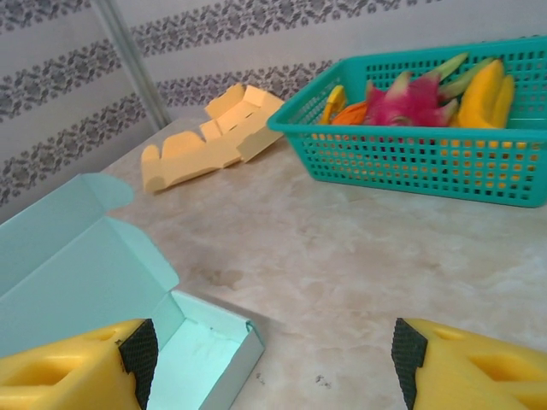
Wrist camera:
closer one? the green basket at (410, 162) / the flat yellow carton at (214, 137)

Going with the green basket.

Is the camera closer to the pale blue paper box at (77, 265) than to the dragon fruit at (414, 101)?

Yes

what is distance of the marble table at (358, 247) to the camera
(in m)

It's roughly 0.371 metres from the lens.

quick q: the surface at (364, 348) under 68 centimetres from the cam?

Yes

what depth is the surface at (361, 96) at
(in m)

Somewhere near 0.583 metres.

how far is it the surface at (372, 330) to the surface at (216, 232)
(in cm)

About 24.8 centimetres, straight-line.

